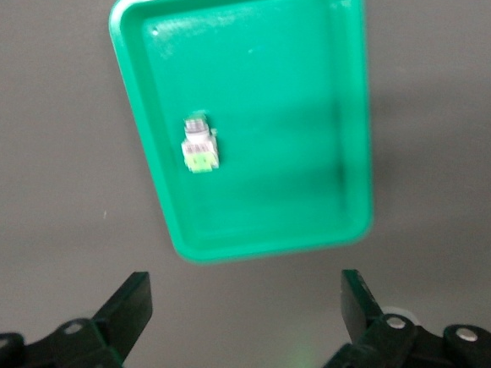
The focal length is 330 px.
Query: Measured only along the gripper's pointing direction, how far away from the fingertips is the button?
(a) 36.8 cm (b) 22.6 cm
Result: b
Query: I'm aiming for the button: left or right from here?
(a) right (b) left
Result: b
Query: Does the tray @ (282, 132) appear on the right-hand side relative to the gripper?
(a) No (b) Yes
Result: b
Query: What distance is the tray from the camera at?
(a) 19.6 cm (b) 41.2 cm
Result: b
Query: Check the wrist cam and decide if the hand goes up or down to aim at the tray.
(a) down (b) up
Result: b
